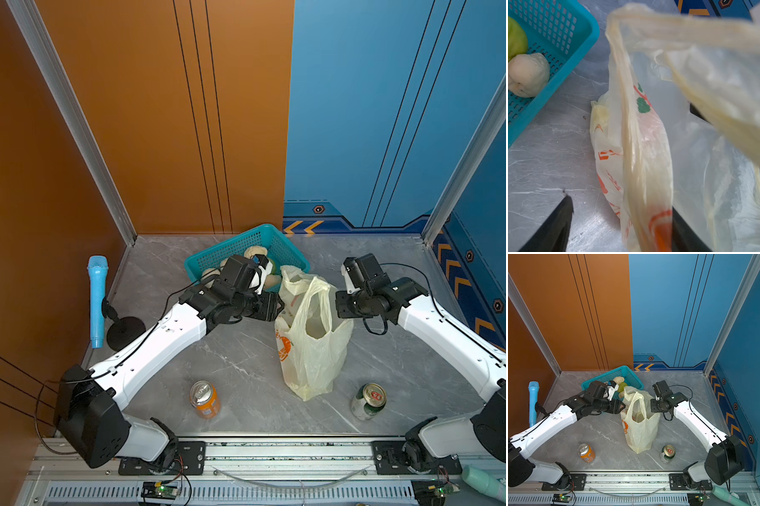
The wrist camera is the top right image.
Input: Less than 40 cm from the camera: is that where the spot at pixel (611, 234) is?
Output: Yep
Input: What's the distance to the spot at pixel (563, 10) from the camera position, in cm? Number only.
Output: 23.2
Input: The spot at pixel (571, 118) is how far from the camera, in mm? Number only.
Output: 282
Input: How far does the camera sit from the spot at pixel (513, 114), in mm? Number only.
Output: 228
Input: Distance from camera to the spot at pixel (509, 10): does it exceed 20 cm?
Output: Yep
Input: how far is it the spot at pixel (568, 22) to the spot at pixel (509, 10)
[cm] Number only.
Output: 13.7
